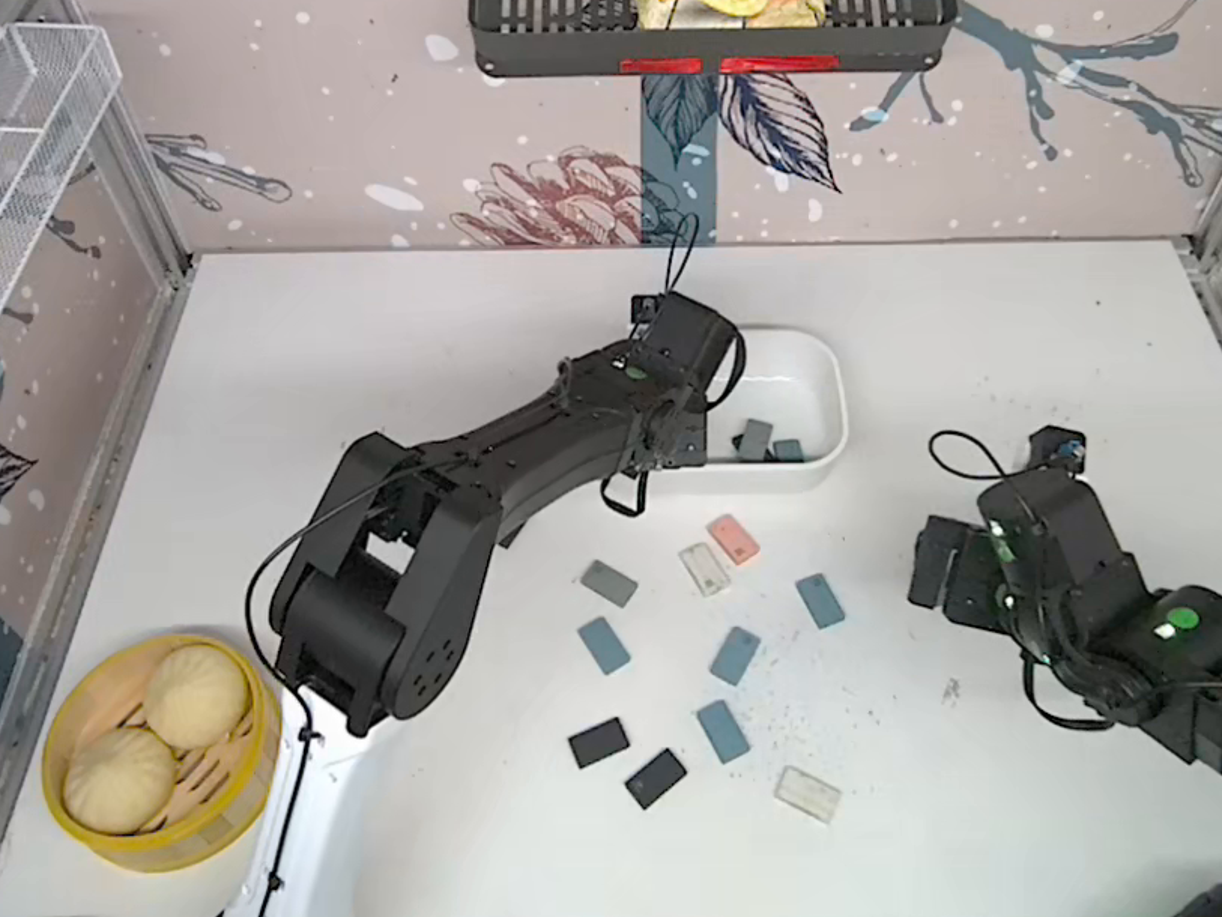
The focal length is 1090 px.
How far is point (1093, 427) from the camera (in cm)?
108.0
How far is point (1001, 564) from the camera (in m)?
0.665
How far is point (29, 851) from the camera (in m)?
0.832
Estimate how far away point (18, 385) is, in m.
1.002
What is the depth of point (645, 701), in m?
0.907
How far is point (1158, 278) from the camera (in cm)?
120.2
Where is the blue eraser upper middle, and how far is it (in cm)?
(816, 593), 95.8 cm
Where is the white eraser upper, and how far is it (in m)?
(708, 575), 0.964 m
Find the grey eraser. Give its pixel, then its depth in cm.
(601, 579), 96.2 cm
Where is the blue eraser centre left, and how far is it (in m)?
(598, 638), 0.937 m
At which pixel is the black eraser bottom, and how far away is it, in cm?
(660, 774), 85.5 cm
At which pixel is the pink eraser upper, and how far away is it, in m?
(740, 547), 0.982 m
